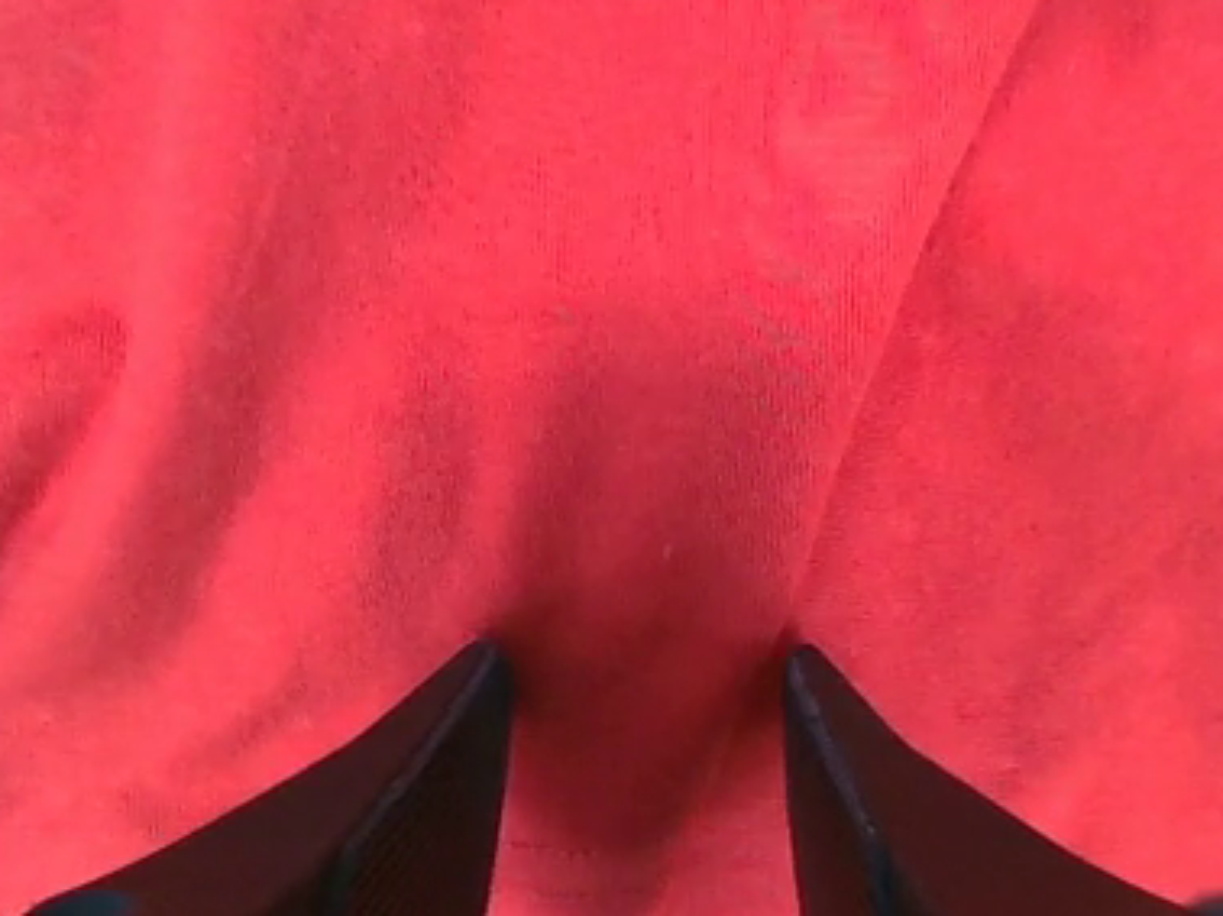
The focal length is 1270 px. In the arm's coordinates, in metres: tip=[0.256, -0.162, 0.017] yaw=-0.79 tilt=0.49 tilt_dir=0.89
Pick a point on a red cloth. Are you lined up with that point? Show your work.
Red cloth: at (1059, 224)
Going straight down, the gripper lands at: (637, 676)
Gap right in the image: about 0.044 m
Gap up in the image: about 0.053 m
Image right, in the arm's axes = (cos(yaw), sin(yaw)) = (cos(-0.79), sin(-0.79)) = (0.704, -0.710)
Image up, in the arm's axes = (-sin(yaw), cos(yaw)) = (0.710, 0.704)
Move = gap right * image right + gap up * image up = 0.044 * (0.704, -0.710) + 0.053 * (0.710, 0.704) = (0.069, 0.006) m
Goal = tip + move = (0.256, -0.162) + (0.069, 0.006) = (0.325, -0.156) m
Distance to move = sqrt(0.069^2 + 0.006^2) = 0.069 m
Lined up (within 0.02 m)? 0.069 >= 0.02, so no
